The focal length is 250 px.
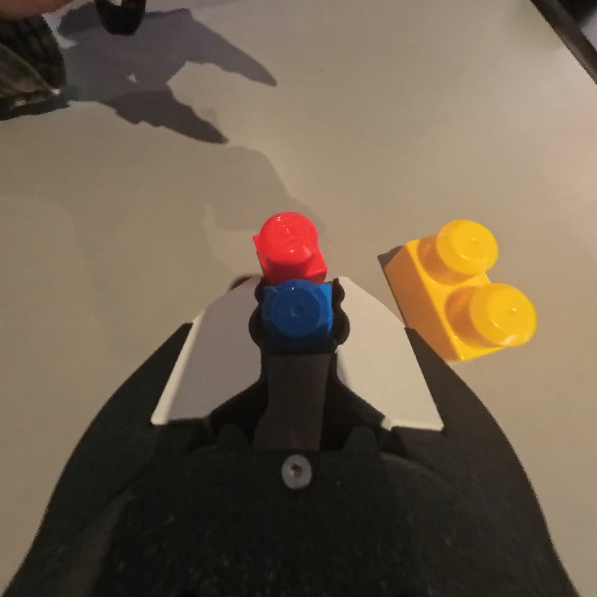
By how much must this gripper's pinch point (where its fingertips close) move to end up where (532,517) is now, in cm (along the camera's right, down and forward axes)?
(4.4, 5.0, -9.7)

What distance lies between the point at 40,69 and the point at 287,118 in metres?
0.186

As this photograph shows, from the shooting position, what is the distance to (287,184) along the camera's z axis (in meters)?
0.184

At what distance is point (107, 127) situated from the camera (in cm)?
19.7

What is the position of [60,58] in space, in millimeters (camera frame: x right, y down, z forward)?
(-185, -186, 194)

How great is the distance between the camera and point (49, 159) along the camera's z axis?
0.190 m

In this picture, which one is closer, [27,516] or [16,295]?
[27,516]

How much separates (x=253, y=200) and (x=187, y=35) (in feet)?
0.590

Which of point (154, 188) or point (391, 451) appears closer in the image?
point (391, 451)

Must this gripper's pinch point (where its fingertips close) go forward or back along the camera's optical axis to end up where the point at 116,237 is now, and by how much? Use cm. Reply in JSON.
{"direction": "forward", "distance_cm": 3.0}

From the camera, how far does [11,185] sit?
18.4 centimetres

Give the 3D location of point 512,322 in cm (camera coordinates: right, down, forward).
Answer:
(8.5, 1.0, 10.0)

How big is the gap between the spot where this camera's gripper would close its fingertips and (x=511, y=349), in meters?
0.136

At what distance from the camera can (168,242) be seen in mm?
173

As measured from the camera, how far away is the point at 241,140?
19.4 centimetres

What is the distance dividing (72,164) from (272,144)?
151 mm

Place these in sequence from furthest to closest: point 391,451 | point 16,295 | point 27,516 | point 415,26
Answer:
1. point 415,26
2. point 16,295
3. point 27,516
4. point 391,451

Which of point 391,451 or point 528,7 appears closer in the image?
point 391,451

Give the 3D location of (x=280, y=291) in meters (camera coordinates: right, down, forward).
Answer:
(-0.007, -0.003, 0.094)

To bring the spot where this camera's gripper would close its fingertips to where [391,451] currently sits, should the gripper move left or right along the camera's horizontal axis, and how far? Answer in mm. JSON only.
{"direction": "right", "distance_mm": 24}

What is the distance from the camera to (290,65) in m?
0.213

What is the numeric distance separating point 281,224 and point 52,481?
185mm

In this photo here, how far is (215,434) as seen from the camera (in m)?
0.064

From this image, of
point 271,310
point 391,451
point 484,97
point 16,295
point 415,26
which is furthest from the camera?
point 415,26

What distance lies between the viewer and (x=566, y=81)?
8.15 inches

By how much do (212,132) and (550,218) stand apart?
256mm

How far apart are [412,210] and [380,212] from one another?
23 mm
